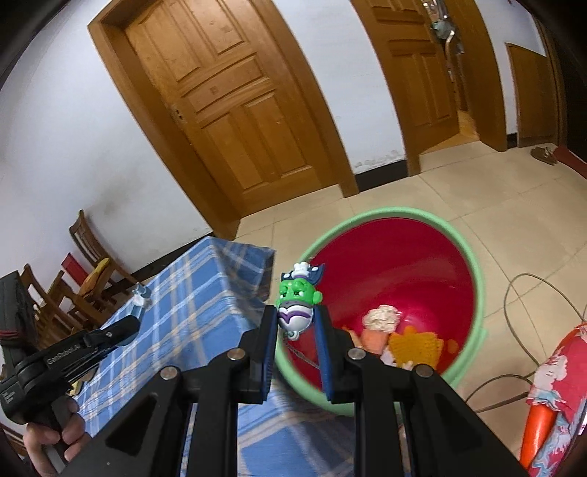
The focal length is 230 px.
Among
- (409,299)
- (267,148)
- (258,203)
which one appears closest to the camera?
(409,299)

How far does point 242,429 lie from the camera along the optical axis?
0.154 metres

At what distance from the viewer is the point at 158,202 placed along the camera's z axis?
1.304 m

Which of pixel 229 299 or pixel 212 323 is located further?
pixel 229 299

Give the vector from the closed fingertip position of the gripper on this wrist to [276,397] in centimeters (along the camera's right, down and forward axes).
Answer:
(-1.7, 8.9, 4.1)

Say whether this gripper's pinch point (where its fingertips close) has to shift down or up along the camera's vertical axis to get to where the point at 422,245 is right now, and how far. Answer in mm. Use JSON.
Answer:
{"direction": "up", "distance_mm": 49}

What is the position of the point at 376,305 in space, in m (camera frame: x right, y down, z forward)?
(0.164, 0.100, 0.420)

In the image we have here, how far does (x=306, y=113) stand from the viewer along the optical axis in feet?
3.817

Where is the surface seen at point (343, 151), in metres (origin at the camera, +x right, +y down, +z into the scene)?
(0.273, -0.569, 1.127)

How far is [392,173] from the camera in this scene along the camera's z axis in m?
1.216

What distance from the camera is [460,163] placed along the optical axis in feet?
3.629

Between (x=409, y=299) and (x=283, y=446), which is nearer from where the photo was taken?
(x=283, y=446)

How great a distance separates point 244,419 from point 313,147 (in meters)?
1.436

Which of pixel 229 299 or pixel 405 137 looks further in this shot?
pixel 405 137

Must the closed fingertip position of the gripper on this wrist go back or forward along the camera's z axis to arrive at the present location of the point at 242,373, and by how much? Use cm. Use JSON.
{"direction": "back", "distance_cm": 5.8}

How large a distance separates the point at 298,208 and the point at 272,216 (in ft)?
0.675

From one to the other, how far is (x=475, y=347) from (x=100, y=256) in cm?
220.2

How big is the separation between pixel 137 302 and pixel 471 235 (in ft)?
3.648

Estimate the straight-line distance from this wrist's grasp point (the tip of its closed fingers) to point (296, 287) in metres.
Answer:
0.018

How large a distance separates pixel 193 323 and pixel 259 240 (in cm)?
114.4

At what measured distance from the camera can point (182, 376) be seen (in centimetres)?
6.4

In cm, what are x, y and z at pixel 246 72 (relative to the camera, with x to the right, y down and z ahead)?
(-27.9, -106.7, 97.6)

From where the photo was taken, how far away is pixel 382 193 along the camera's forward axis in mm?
1215

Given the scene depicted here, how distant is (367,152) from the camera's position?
114.0 centimetres

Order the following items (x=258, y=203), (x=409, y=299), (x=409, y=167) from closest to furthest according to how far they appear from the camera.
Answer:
(x=409, y=299)
(x=409, y=167)
(x=258, y=203)

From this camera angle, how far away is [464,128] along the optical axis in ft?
4.502
